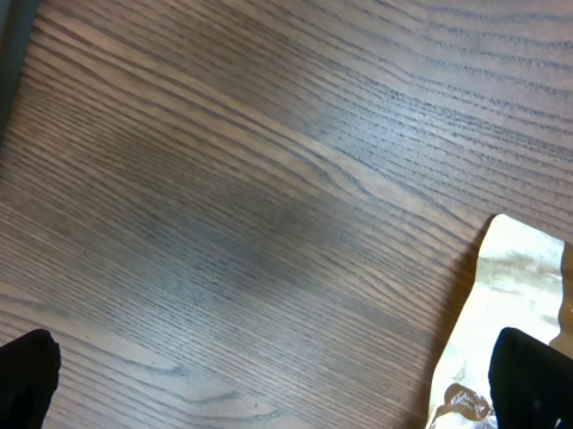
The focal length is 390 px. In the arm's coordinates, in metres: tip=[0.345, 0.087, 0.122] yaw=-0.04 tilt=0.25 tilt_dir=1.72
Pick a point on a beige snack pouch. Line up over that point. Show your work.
Beige snack pouch: pixel (553, 291)
Going straight down, the gripper lands at: (271, 227)
Gap right in the image ~ 0.164 m
Gap up in the image ~ -0.034 m
Image right, in the arm's axes = (cos(yaw), sin(yaw)) = (cos(-0.04), sin(-0.04)) = (0.999, -0.040)
Image up, in the arm's axes = (-sin(yaw), cos(yaw)) = (0.040, 0.999)
Move = gap right * image right + gap up * image up = 0.164 * (0.999, -0.040) + (-0.034) * (0.040, 0.999) = (0.162, -0.041) m
New position = tip + move = (0.345, 0.087) + (0.162, -0.041) = (0.507, 0.046) m
Distance to move = sqrt(0.162**2 + (-0.041)**2) = 0.167 m
Lined up to begin with (within 0.02 m)? 0.167 >= 0.02, so no
